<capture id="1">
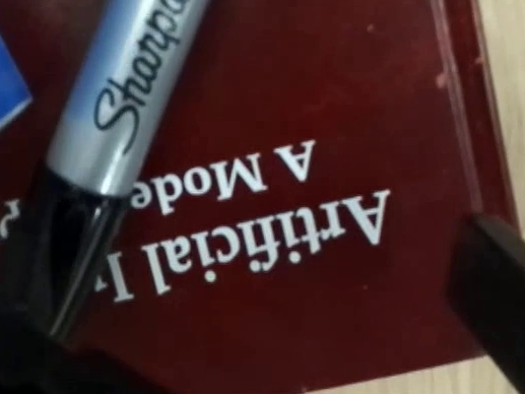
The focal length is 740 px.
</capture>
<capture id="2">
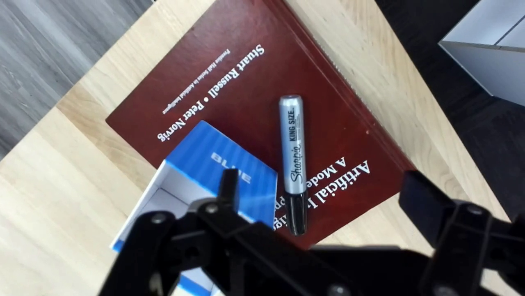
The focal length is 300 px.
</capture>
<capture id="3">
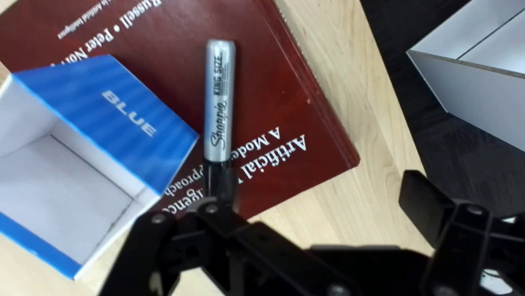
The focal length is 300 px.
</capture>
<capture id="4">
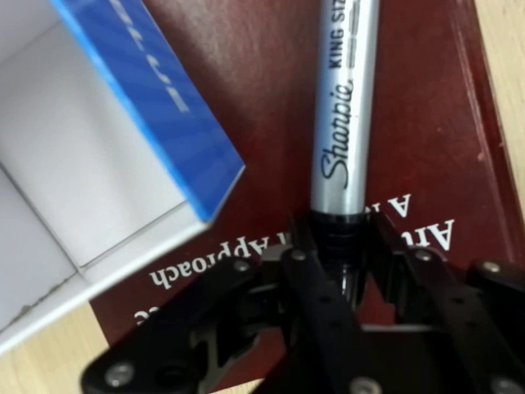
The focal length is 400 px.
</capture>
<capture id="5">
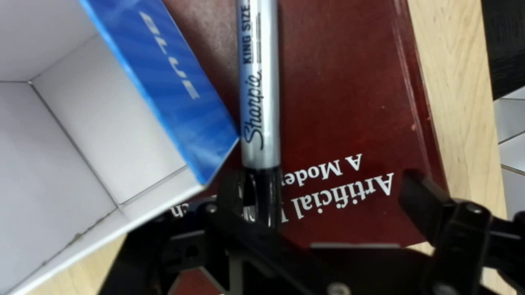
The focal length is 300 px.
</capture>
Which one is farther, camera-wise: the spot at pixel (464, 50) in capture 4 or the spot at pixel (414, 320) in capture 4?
spot at pixel (464, 50) in capture 4

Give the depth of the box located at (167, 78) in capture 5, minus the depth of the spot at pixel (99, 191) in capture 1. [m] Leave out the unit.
-0.051

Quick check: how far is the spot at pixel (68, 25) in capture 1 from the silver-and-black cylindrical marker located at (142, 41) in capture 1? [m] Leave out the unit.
0.029

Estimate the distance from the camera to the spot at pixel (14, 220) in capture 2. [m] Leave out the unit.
0.391

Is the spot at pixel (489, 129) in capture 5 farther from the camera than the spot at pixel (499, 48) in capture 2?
Nope

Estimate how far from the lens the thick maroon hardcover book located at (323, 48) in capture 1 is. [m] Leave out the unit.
0.177

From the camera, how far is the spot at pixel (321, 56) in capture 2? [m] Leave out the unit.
0.253

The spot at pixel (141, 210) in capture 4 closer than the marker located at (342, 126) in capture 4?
Nope

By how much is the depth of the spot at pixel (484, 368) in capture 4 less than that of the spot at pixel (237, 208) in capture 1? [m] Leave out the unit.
0.110

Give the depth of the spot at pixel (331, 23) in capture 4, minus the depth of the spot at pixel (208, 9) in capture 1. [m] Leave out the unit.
-0.028

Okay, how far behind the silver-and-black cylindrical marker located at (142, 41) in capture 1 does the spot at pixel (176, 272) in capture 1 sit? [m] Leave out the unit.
0.035

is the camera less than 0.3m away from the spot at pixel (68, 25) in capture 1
Yep

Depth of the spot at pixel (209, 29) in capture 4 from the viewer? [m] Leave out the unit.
0.164

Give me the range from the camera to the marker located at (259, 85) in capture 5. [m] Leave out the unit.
0.154

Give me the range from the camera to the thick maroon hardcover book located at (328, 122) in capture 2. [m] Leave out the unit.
0.274

